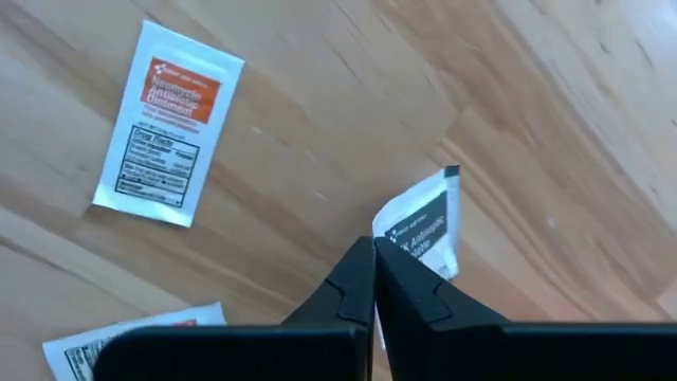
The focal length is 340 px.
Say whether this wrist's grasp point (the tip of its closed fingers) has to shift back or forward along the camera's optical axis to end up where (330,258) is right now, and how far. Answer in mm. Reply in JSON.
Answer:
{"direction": "forward", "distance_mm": 44}

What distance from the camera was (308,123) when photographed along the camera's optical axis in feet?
0.441

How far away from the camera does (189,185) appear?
0.426 ft

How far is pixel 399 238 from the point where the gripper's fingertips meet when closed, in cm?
4.5

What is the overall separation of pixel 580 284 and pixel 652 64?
122mm

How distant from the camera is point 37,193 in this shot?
11.8 cm

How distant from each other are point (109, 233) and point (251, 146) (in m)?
0.062

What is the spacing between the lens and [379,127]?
0.142 metres

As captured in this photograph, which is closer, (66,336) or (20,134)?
(20,134)

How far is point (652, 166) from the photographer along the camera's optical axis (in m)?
0.186

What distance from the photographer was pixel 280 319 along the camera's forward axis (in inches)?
6.15

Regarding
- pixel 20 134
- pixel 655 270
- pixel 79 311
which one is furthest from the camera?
pixel 655 270

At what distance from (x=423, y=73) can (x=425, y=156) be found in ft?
0.113

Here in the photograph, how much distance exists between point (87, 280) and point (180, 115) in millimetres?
74

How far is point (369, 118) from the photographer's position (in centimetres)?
14.0

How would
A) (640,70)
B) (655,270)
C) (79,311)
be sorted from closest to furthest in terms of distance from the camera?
(79,311), (640,70), (655,270)

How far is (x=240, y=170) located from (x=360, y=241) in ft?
0.196

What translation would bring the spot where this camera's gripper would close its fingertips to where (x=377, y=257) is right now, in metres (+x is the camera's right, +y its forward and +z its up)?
(-0.002, -0.020, 0.001)

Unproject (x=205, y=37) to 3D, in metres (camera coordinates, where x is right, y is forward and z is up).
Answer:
(-0.048, 0.118, 0.053)

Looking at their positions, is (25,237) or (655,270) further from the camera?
(655,270)

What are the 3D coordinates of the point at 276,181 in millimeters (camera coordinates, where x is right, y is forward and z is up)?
(-28, 138, 4)

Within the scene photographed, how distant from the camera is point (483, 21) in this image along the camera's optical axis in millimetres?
140

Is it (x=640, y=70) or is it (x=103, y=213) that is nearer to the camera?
(x=103, y=213)

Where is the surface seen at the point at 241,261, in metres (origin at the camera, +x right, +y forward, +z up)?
(-0.044, 0.144, -0.030)

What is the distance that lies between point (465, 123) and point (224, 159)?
10.3 cm

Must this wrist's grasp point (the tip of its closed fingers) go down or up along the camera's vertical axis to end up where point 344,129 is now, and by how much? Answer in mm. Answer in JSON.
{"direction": "up", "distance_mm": 43}

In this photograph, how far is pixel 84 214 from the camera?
4.87 inches
